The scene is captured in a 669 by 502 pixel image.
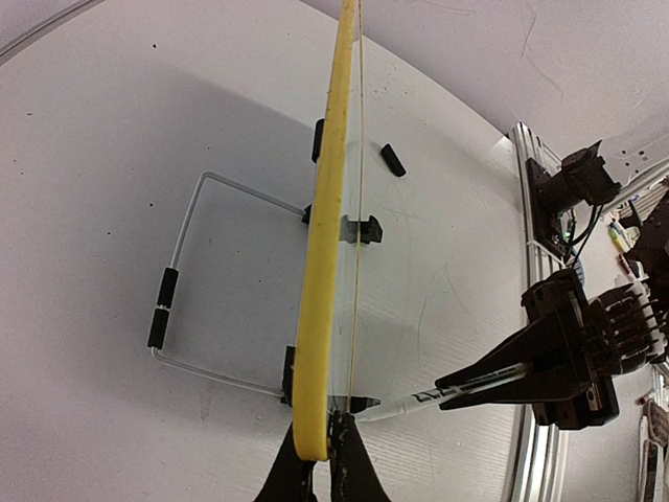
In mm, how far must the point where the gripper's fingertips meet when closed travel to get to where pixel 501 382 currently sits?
138

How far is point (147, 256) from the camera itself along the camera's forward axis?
248 mm

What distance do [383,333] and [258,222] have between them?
0.477ft

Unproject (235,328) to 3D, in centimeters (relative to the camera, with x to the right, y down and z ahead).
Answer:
(-6.7, 6.2, 25.4)

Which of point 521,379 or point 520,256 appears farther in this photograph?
point 520,256

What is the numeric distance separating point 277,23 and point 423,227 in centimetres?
37.0

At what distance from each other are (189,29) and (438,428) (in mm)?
535

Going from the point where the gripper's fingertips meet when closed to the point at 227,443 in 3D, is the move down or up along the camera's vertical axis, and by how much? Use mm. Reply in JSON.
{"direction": "down", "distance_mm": 86}

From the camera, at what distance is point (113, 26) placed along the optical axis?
33.4 centimetres

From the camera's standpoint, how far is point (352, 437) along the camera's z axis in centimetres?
7.8

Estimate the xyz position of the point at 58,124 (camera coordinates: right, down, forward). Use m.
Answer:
(-0.250, -0.112, 0.255)

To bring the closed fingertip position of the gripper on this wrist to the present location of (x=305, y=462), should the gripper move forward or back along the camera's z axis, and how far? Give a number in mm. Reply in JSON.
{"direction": "back", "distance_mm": 25}

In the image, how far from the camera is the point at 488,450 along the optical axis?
294 millimetres

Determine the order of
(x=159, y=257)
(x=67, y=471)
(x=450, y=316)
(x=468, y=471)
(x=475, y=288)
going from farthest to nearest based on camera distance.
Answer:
(x=475, y=288)
(x=450, y=316)
(x=468, y=471)
(x=159, y=257)
(x=67, y=471)

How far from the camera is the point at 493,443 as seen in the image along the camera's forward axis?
300 mm

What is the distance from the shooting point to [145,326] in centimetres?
22.5

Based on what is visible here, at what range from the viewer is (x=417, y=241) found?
373mm

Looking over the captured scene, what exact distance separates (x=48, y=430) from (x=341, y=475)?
0.223 metres

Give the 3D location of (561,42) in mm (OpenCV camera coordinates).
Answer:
(420, -359, 464)

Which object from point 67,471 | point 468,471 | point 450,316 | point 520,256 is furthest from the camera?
point 520,256

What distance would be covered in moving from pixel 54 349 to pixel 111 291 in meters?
0.061

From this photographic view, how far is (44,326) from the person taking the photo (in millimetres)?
191

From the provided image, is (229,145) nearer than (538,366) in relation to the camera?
No

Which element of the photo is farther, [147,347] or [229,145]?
[229,145]

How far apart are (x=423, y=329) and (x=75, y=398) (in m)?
0.298

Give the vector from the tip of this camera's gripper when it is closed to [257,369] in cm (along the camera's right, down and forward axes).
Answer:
(-5.0, 4.0, 15.3)

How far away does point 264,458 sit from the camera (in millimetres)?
219
